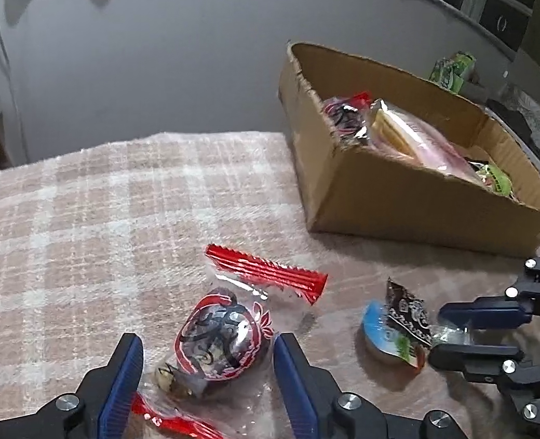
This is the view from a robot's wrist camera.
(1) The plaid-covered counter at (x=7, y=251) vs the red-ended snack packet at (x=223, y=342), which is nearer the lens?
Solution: red-ended snack packet
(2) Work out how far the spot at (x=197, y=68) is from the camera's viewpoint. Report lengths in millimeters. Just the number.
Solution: 585
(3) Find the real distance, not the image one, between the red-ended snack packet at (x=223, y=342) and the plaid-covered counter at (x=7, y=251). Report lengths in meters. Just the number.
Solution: 0.133
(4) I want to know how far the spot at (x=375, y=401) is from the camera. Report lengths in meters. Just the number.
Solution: 0.129
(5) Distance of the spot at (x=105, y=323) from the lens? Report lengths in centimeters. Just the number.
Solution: 12.4
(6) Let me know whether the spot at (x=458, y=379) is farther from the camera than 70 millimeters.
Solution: Yep
